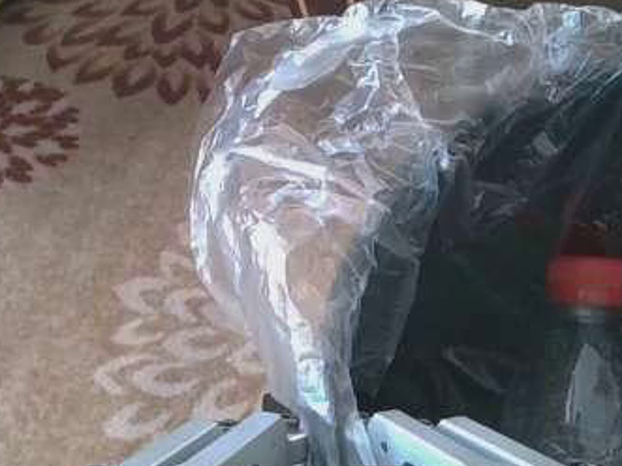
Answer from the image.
1. Which one is deeper in the image, the spot at pixel <38, 185> or the spot at pixel <147, 339>?
spot at pixel <38, 185>
2. Which one is farther, camera-wise: the spot at pixel <17, 333> or the spot at pixel <96, 68>?
spot at pixel <96, 68>
3. quick q: the spot at pixel <38, 25> farther from cam than the spot at pixel <66, 329>?
Yes.
4. What distance is the spot at pixel <217, 346> from the camera at? Give it in metres. Leave out the unit.
0.694
